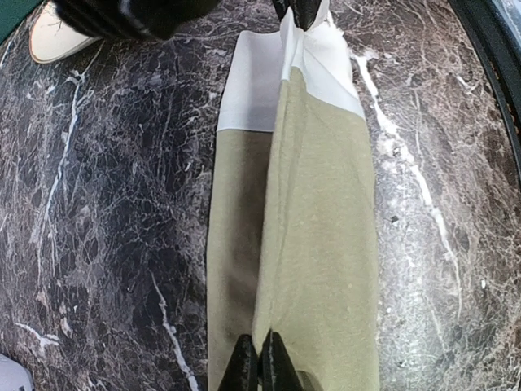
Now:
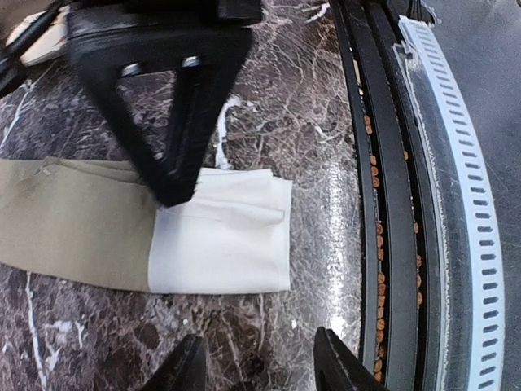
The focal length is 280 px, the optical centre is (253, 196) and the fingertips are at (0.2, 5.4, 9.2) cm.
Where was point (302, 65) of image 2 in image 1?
[417, 9]
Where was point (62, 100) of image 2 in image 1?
[135, 82]
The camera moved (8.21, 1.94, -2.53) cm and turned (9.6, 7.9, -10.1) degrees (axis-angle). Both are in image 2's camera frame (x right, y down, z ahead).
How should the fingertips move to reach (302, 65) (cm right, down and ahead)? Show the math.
Same point in image 1: (417, 9)
Lens distortion: too large to triangulate
Depth by eye ≈ 22.1 cm
Right of the camera ≈ 4.2 cm
Down from the camera ≈ -11.3 cm
Offset = (right, down, depth) - fingertips = (4.2, -11.3, 22.1) - (0.2, 5.4, 9.2) = (4.0, -16.7, 12.9) cm
Would closing now pinch that exact spot? no
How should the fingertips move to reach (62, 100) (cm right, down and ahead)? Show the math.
Same point in image 1: (135, 82)
Lens distortion: too large to triangulate
Depth by eye ≈ 21.6 cm
Right of the camera ≈ -18.5 cm
Down from the camera ≈ -9.3 cm
Offset = (right, down, depth) - fingertips = (-18.5, -9.3, 21.6) - (0.2, 5.4, 9.2) = (-18.7, -14.7, 12.4) cm
Would closing now pinch that exact spot? no
